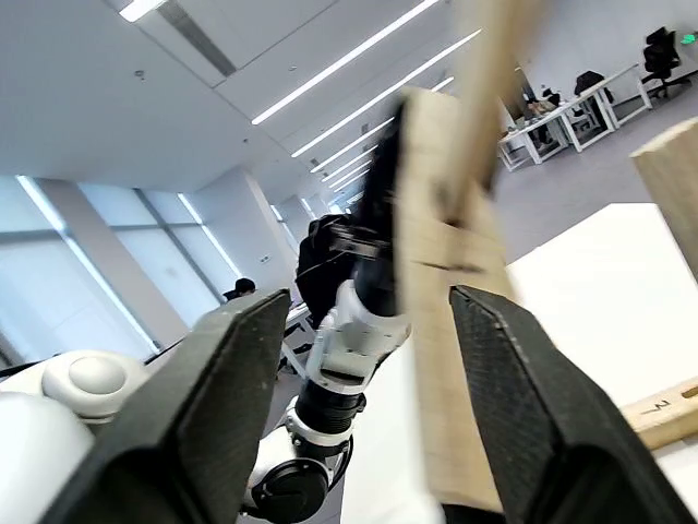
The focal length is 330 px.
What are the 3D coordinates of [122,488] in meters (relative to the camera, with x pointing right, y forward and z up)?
(-0.034, 0.048, -0.030)

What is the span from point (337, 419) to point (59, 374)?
0.210m

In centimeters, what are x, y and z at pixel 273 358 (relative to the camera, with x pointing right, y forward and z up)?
(-2.3, 8.8, -2.1)

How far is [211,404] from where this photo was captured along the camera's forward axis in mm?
59

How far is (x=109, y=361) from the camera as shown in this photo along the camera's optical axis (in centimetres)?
24.9

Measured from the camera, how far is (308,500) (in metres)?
0.290

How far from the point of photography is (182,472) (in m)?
0.053

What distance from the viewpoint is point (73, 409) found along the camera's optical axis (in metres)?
0.219

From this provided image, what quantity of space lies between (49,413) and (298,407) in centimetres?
17.8

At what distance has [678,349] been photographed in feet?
1.071

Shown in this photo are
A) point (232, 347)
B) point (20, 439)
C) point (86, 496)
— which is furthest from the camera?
point (20, 439)

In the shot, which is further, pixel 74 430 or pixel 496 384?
pixel 74 430

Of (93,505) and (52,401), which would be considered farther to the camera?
(52,401)

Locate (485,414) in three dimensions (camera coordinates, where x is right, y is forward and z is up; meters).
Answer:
(0.029, 0.077, -0.031)

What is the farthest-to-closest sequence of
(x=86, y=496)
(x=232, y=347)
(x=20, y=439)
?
(x=20, y=439), (x=232, y=347), (x=86, y=496)

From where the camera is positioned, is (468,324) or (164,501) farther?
(468,324)

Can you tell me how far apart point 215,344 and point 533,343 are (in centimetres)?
6.1

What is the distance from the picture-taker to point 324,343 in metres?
0.280

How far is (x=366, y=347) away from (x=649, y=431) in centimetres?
23.2

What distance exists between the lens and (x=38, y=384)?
218 millimetres

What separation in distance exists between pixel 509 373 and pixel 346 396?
252 millimetres

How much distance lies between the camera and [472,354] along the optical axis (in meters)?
0.083

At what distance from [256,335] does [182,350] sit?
0.055ft
